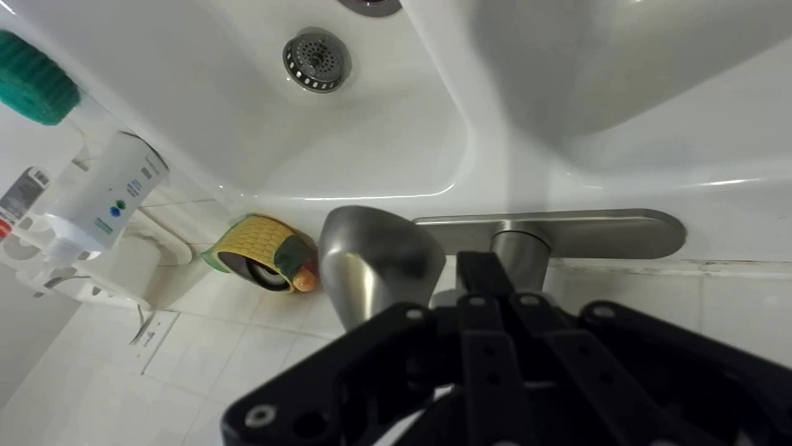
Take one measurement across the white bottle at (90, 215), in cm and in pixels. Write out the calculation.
True size ≈ 17.0 cm
Edges: (47, 263), (152, 149)
Size in the image = √((152 − 47)² + (263 − 149)²) = 155 px
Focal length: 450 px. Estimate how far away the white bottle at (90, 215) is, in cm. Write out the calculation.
Depth = focal length × true size / size in the image = 450 × 17.0 / 155 = 49.4 cm
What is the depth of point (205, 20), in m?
0.573
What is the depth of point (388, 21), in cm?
54.4
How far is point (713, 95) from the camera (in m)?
0.344
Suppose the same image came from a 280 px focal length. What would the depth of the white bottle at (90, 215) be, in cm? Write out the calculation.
Depth = focal length × true size / size in the image = 280 × 17.0 / 155 = 30.7 cm
